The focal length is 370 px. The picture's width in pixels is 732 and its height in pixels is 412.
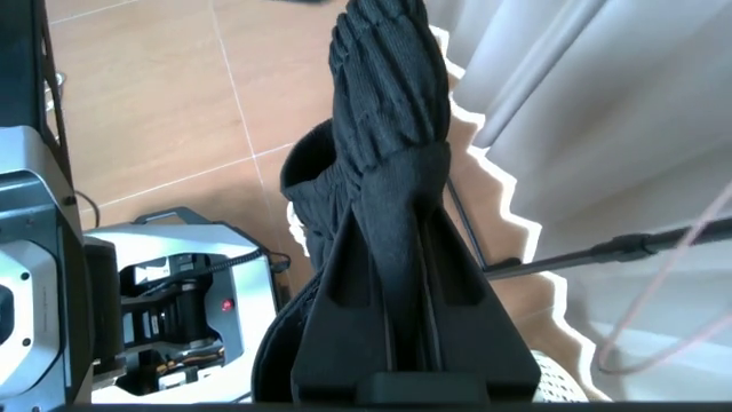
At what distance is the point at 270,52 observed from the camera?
1.450 m

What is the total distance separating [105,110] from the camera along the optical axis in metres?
1.373

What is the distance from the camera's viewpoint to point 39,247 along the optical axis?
1.235 feet

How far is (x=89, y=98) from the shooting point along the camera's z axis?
1.381 m

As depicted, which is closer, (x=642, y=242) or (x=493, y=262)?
(x=642, y=242)

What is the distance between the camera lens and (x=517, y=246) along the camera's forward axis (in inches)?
49.86

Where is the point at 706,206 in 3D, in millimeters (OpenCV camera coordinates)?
(555, -3, 580)

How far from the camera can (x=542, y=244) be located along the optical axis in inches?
46.10

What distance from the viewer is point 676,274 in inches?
27.86

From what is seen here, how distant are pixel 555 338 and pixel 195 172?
4.465 ft

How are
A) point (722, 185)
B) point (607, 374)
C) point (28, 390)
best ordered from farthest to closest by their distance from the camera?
point (607, 374) → point (722, 185) → point (28, 390)

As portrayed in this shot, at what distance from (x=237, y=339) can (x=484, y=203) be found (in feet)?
2.978

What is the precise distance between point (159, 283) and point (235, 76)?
81.9cm

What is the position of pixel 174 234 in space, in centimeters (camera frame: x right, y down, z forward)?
(-51.9, 7.3, 102.8)

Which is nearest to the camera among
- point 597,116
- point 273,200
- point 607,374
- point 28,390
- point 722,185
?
point 28,390

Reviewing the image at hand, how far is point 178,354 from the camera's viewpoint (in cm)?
100.2

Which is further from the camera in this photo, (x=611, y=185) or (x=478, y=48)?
(x=478, y=48)

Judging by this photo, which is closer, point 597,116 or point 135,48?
point 597,116

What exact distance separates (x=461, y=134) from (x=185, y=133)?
101.8 centimetres

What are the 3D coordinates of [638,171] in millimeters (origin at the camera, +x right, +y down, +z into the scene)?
(561, -74, 732)

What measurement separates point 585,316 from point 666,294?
34.2 centimetres

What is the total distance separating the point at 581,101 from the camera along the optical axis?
829 mm

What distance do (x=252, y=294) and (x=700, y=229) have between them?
91.5 centimetres
